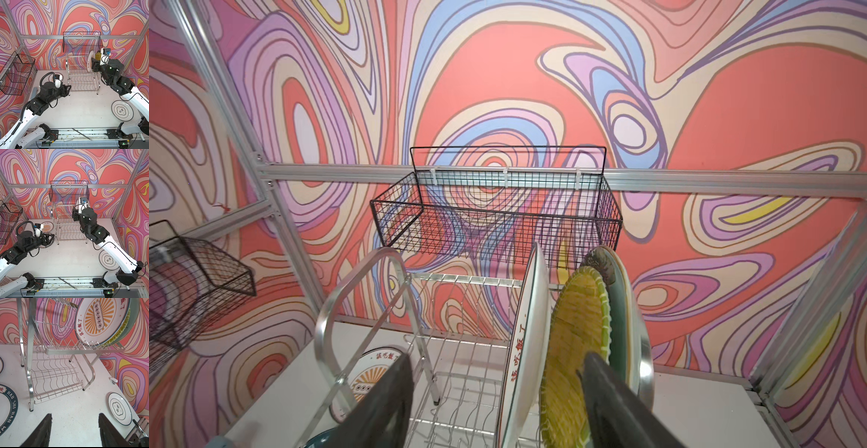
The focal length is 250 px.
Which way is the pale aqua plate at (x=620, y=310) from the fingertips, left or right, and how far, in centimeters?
10.1 centimetres to the right
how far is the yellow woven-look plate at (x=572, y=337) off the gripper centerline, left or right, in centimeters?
9.7 centimetres to the right
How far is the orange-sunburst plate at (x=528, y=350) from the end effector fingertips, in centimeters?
11.3 centimetres
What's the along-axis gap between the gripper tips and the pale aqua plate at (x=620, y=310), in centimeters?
8.4 centimetres
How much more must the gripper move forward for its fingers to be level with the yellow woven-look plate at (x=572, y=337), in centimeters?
14.9 centimetres
